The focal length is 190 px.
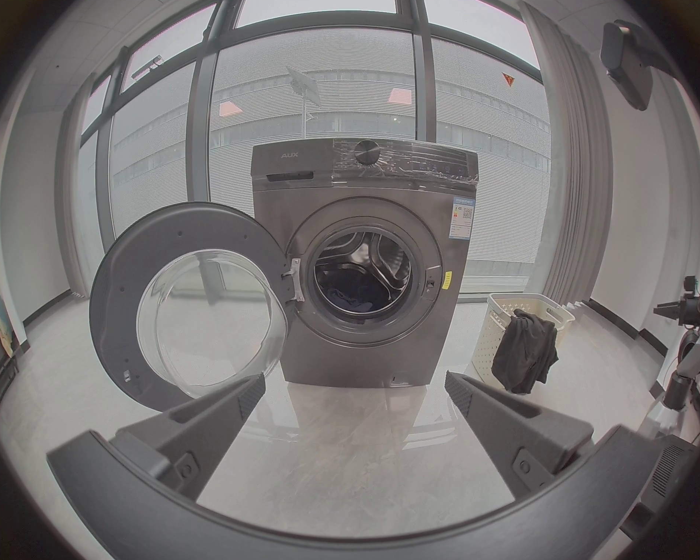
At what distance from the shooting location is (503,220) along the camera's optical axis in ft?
3.728

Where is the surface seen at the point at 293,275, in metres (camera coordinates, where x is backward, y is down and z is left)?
(-0.529, -0.014, 0.160)

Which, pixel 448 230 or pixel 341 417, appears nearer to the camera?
pixel 448 230

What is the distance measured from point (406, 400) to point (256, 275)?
0.686m

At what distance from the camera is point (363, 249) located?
771mm

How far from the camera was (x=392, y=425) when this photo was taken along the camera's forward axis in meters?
0.558

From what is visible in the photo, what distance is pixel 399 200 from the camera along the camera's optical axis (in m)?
0.437

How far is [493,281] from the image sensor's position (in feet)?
4.464

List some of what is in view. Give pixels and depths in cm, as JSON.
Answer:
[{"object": "machine", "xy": [366, 262], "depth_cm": 80.7}]

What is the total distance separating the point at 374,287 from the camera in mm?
835

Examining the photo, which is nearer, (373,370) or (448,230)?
(448,230)

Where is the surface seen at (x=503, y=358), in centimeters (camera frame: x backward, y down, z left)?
(-54.3, 28.3, -54.9)

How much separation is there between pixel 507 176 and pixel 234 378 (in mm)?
1794

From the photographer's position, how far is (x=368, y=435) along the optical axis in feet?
1.733

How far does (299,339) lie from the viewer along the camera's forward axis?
2.009ft

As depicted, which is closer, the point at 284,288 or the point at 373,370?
the point at 284,288

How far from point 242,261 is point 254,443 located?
0.586 metres

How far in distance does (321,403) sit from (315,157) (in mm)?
790
